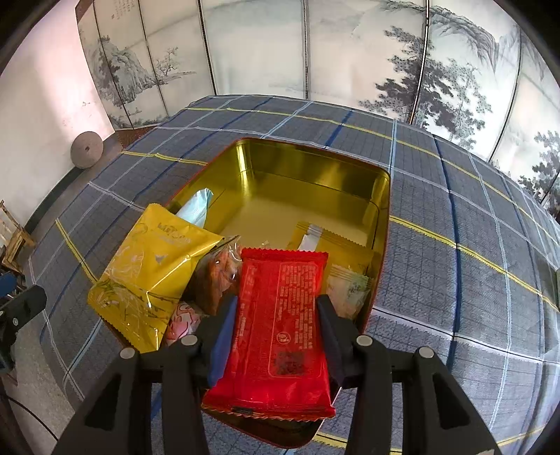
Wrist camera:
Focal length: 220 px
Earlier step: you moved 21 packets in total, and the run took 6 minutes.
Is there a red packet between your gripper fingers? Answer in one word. Yes
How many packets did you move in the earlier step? 21 packets
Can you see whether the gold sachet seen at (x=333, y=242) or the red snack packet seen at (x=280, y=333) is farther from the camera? The gold sachet is the farther one.
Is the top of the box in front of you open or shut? It is open
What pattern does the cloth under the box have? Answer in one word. Striped
